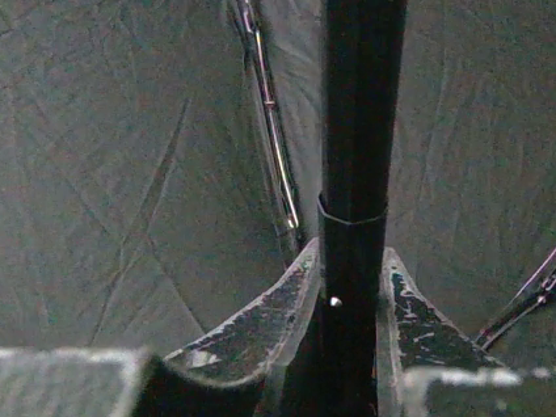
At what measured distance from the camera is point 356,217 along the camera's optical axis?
8.8 centimetres

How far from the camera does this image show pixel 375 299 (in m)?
0.100

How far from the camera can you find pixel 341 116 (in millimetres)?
76

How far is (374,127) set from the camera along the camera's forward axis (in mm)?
77

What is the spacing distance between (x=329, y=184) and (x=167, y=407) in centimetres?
5.4

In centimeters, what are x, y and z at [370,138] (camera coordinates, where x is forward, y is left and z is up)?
(7.8, -1.3, 1.0)

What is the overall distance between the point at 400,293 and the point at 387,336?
0.063 feet

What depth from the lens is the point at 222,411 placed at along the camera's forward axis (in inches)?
1.57

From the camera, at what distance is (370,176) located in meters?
0.083

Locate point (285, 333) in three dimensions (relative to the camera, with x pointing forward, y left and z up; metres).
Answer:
(0.089, -0.001, -0.019)

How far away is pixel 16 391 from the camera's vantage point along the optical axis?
37mm

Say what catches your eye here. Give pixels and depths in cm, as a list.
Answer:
- thin black shaft [365,71]: 7.0 cm

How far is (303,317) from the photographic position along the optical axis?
0.315 ft
